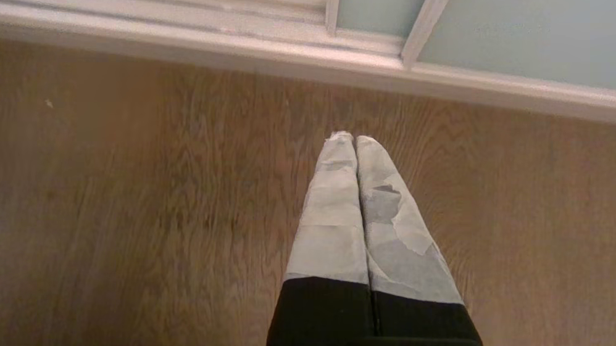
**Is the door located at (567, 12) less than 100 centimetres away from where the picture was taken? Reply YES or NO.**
YES

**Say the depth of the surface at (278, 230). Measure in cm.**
Close to 68.0 centimetres.

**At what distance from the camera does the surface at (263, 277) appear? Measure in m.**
It's roughly 0.663 metres from the lens.

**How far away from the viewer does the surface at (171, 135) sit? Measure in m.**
Roughly 0.710 metres.

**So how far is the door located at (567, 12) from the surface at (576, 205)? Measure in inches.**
Close to 15.1 inches.

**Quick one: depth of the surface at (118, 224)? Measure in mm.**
I'd say 675 millimetres.

